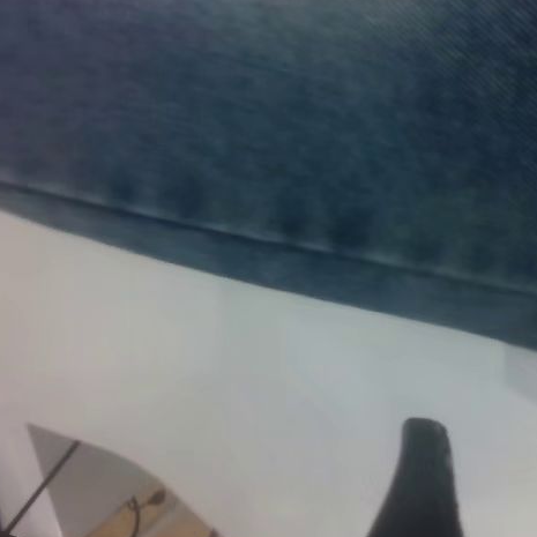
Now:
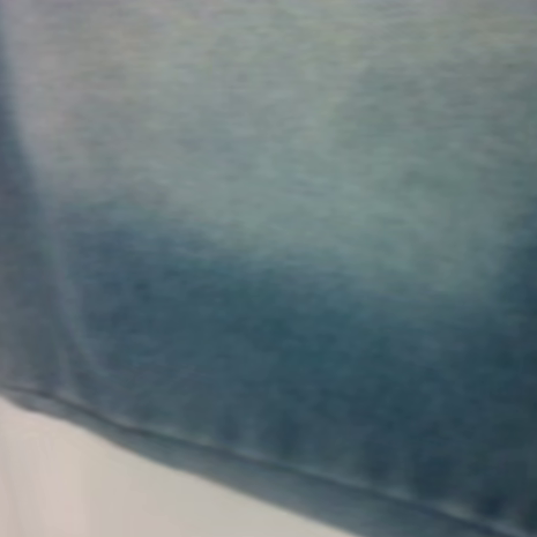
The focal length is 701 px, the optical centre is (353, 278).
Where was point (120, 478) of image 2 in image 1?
[19, 260]
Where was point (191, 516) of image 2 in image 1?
[99, 296]
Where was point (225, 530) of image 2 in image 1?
[137, 307]
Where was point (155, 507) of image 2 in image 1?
[60, 289]
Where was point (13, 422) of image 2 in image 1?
out of view
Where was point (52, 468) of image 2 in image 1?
out of view
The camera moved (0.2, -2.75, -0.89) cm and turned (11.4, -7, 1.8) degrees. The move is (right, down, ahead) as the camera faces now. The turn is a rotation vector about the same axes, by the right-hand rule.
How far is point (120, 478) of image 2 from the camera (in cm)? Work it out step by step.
Same point in image 1: (19, 260)
Lens distortion: small
With the camera's turn undone = (19, 260) rotated by (-11.4, 7, -1.8) degrees = (116, 407)
Shift in y = 407 - 478 = -71 px
Pixels from centre = 407 - 278 = 129 px
Depth = (focal length * move down - pixels from centre * move ahead) / shift = (701 * (-2.75) - 129 * (-0.89)) / (-71) = (-1927.75 - (-114.81)) / (-71) = -1812.94 / (-71) = 25.5 cm
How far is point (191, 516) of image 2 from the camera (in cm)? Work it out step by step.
Same point in image 1: (99, 296)
Lens distortion: small
With the camera's turn undone = (99, 296) rotated by (-11.4, 7, -1.8) degrees = (190, 442)
Shift in y = 442 - 516 = -74 px
Pixels from centre = 442 - 278 = 164 px
Depth = (focal length * move down - pixels from centre * move ahead) / shift = (701 * (-2.75) - 164 * (-0.89)) / (-74) = (-1927.75 - (-145.96)) / (-74) = -1781.79 / (-74) = 24.1 cm
